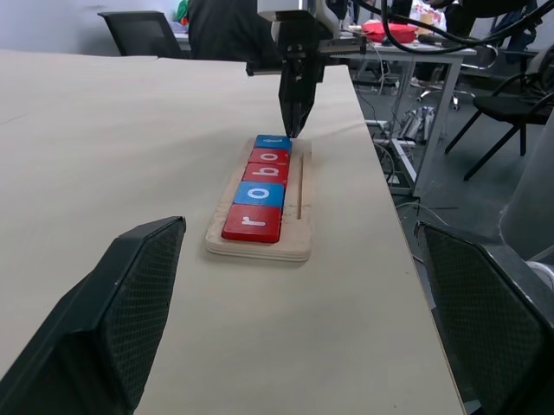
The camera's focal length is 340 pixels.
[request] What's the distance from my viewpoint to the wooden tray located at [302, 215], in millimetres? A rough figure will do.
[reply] It's about 220 millimetres away.
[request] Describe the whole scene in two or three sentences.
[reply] A light-coloured table holds a small wooden tray with a row of red and blue lettered tiles, and dark gripper fingers frame the view at the left and right. Another robot gripper reaches down near the far end of the tray. Behind the table are chairs, cables and another table with assorted items on it.
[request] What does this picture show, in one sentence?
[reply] It shows a robot gripper's view of a pale tabletop where red and blue lettered tiles sit in a wooden tray, with a second gripper reaching towards them.
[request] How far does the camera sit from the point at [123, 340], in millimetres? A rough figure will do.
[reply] Approximately 64 millimetres.
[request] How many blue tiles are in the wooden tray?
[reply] There are two blue tiles.
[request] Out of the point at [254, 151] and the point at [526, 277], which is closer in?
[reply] Closer: the point at [526, 277]
